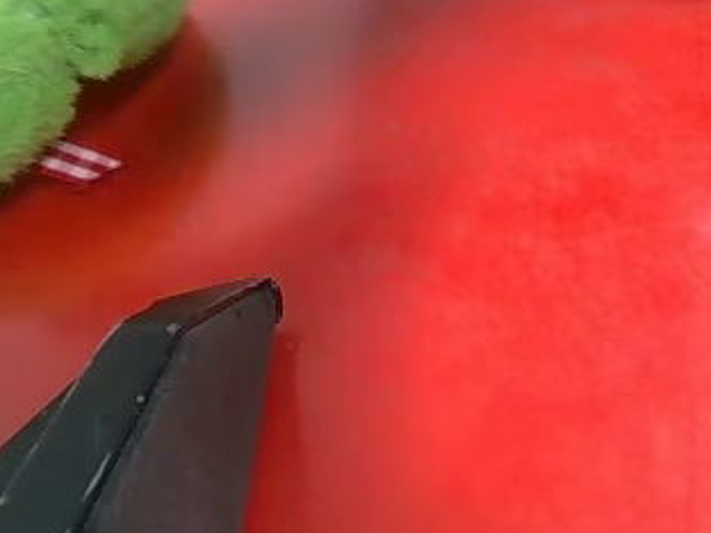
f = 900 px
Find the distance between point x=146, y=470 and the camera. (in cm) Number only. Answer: 7.0
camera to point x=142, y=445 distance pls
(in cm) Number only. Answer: 7.0
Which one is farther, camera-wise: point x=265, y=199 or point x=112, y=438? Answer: point x=265, y=199
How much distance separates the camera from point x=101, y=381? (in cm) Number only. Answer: 7.5
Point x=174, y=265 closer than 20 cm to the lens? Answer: Yes.
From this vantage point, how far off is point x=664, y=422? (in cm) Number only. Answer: 9.9
